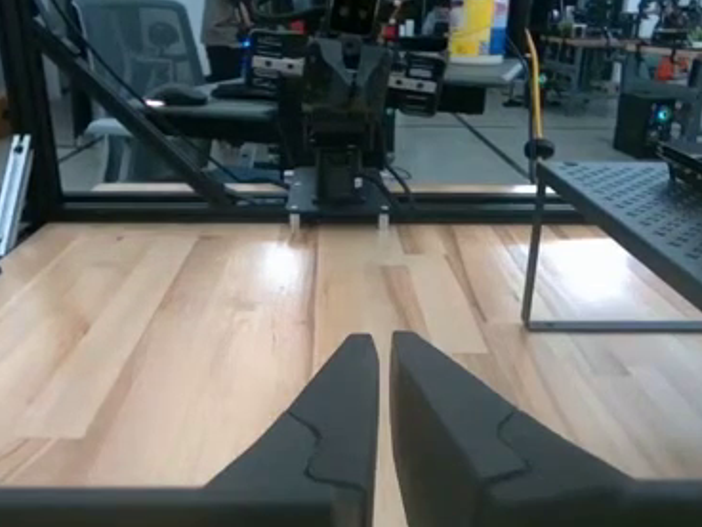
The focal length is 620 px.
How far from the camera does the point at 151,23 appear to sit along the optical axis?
1.88 metres

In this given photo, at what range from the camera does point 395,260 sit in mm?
654

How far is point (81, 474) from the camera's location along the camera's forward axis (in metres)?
0.34

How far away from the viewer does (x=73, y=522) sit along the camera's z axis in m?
0.03

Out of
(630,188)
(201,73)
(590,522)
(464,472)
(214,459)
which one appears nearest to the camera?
(590,522)

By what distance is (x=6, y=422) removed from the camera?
38.3 centimetres

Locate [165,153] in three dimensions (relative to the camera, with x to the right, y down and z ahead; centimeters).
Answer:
(-22.1, -13.0, 72.2)

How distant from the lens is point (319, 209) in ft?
2.44

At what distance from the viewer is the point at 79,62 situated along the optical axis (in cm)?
68.3

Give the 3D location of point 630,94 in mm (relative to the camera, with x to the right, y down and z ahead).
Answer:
(2325, -1409, 5215)

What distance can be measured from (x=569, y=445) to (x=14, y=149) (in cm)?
76.5

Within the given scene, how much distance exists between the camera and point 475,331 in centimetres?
51.2

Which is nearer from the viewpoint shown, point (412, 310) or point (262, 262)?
point (412, 310)

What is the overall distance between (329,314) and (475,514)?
47.4 centimetres

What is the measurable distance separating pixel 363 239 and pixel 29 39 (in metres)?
0.43

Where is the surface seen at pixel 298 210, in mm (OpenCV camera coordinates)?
(-63, -63, 735)

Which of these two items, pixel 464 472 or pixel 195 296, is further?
pixel 195 296

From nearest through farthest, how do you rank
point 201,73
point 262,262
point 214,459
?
point 214,459, point 262,262, point 201,73

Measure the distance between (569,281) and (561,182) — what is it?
0.20 metres

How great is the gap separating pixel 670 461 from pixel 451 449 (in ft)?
1.17

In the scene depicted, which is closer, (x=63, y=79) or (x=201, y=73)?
(x=63, y=79)

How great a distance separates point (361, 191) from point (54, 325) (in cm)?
40.1

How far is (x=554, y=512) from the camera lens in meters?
0.05
